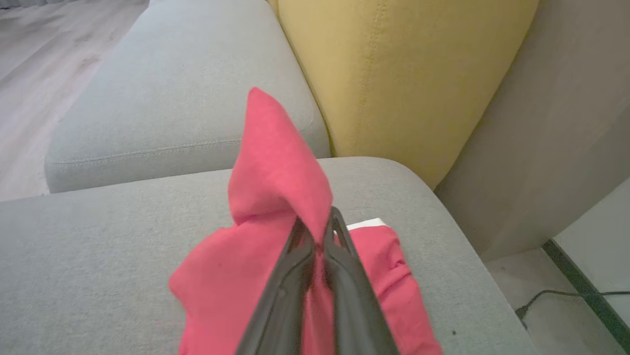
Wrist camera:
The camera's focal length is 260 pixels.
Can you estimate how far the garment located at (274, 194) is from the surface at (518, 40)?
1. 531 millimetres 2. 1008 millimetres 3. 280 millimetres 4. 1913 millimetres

1.

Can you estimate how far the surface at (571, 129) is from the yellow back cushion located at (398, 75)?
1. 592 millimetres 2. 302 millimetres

2.

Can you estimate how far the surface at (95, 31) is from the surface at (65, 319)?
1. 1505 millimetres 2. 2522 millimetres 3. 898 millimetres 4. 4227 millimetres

2.

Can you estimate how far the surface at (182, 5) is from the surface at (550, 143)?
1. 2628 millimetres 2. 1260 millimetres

2.

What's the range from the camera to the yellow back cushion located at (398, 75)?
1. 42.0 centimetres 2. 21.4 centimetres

1.

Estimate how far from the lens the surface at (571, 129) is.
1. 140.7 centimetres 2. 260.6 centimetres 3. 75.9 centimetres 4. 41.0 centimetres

4.

